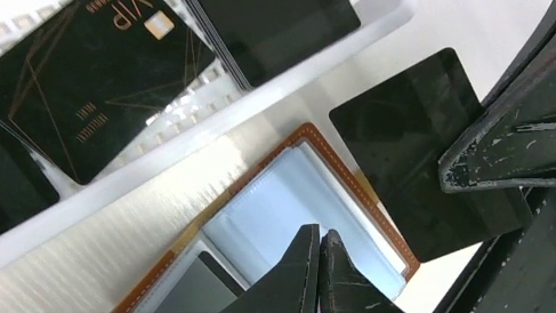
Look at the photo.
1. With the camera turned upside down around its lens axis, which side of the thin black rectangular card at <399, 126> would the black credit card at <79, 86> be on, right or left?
right
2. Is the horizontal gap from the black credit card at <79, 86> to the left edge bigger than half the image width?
no
